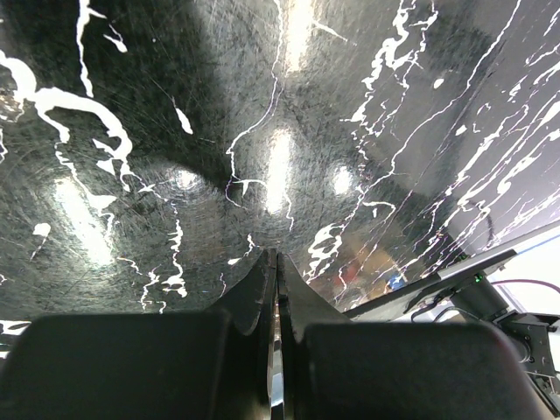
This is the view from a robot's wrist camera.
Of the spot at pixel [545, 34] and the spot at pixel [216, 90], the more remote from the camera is the spot at pixel [545, 34].
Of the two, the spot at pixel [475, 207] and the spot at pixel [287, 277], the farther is the spot at pixel [475, 207].
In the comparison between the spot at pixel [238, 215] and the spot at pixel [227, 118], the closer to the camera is the spot at pixel [227, 118].
